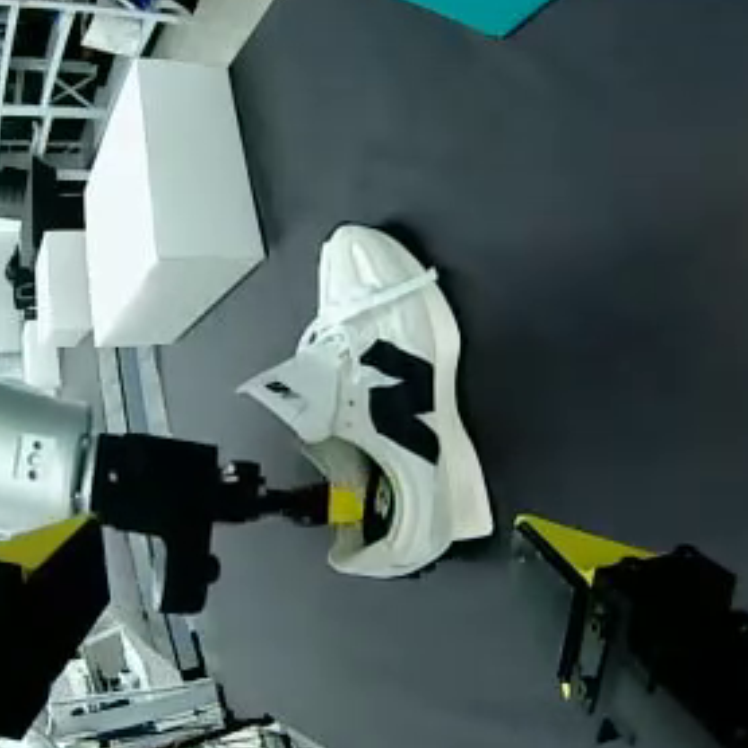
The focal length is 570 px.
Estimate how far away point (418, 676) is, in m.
0.476
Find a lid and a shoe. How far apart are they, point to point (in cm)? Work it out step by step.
Lid: pixel (173, 197), depth ≈ 64.1 cm
Shoe: pixel (410, 466), depth ≈ 38.7 cm
Offset in the image plane ≈ 33.9 cm
Depth offset = 64.1 - 38.7 = 25.4 cm
Total distance = √(offset in the image plane² + depth offset²) = √(33.9² + 25.4²) = 42.4 cm
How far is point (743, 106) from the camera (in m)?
0.228
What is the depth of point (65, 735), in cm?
154.6
